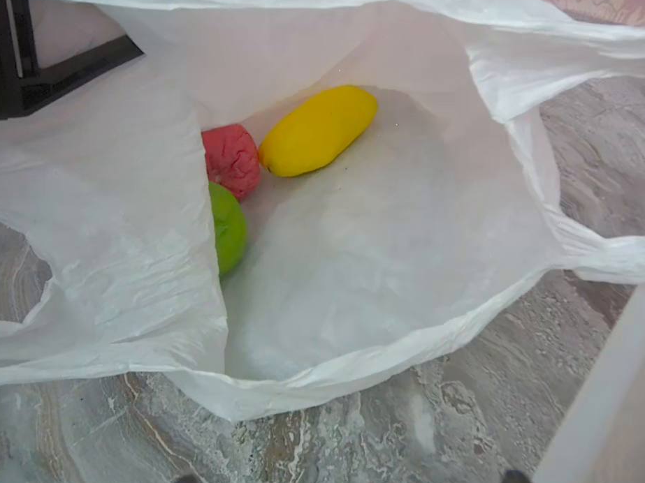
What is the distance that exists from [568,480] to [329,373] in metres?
0.14

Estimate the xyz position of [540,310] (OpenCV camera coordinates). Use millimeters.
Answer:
(146, 43, 308)

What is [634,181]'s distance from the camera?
1.199 ft

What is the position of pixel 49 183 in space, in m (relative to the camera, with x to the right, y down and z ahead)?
(-0.129, -0.026, 0.231)

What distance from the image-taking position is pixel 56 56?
0.21 meters

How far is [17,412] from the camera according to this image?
33.3 centimetres

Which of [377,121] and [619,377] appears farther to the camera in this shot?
[377,121]

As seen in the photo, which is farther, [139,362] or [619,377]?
[139,362]

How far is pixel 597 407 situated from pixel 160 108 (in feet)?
0.76

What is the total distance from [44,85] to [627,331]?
0.838 ft

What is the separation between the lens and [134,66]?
0.23 meters

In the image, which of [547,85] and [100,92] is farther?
[100,92]

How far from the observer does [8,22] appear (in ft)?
0.58

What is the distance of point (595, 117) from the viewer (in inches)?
16.68

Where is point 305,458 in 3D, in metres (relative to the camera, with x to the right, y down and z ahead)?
(-0.009, 0.117, 0.276)

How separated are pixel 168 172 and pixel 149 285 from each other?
57 millimetres

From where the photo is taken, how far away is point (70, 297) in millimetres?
239

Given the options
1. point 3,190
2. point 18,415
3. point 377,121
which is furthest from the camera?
point 377,121

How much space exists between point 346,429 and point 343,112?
261 mm

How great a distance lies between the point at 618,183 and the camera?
0.37 meters

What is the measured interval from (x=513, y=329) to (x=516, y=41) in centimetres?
18.6

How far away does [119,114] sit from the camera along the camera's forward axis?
0.23 meters

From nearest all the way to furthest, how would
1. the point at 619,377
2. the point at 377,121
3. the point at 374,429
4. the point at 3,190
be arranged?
the point at 619,377, the point at 3,190, the point at 374,429, the point at 377,121
